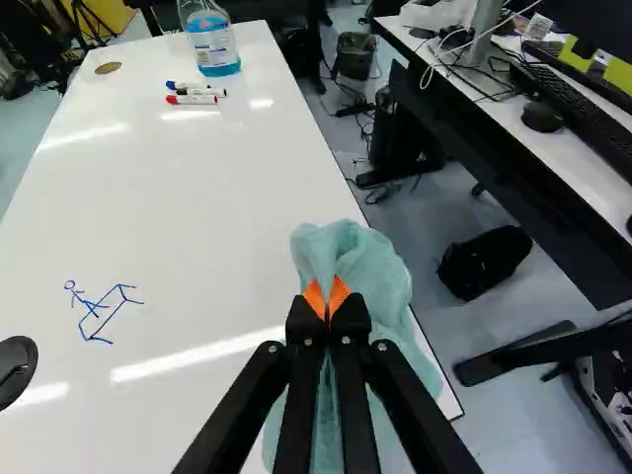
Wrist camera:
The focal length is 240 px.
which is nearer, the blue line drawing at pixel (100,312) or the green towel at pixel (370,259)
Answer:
the green towel
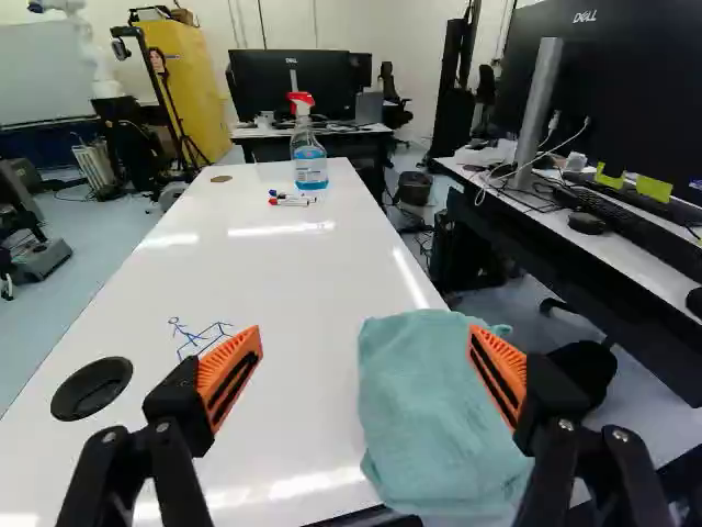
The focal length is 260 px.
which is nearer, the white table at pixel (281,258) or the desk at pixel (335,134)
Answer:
the white table
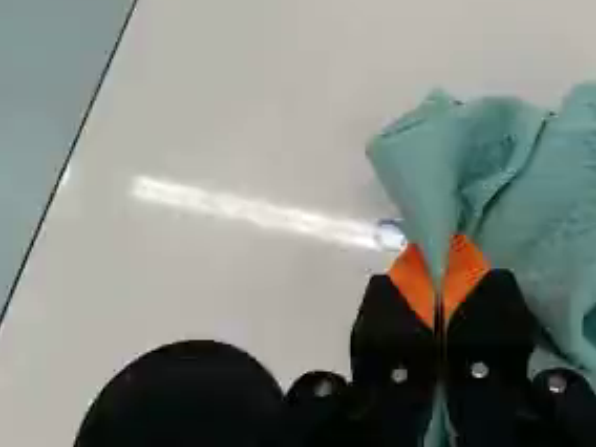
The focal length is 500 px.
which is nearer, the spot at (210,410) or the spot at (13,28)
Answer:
the spot at (210,410)
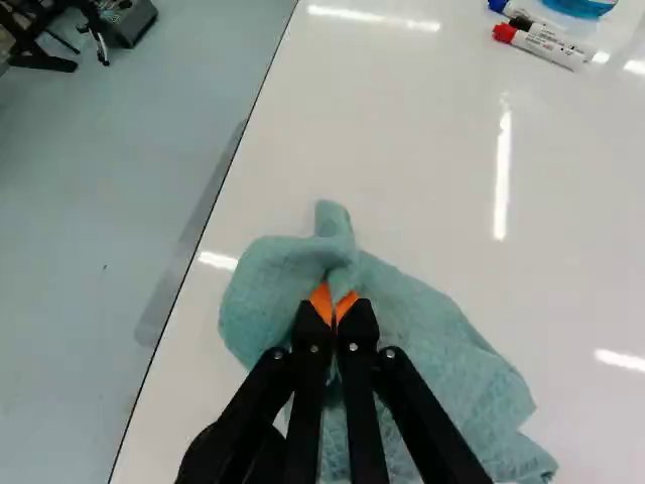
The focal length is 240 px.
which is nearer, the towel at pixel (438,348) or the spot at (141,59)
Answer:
the towel at pixel (438,348)
